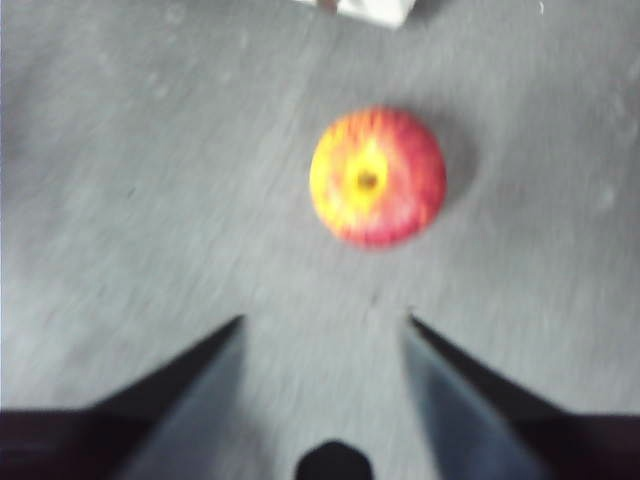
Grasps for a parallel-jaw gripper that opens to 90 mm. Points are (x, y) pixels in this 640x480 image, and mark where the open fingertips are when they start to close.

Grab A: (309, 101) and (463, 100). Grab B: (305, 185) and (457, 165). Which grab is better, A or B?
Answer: B

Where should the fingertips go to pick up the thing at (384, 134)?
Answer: [[315, 227], [451, 138]]

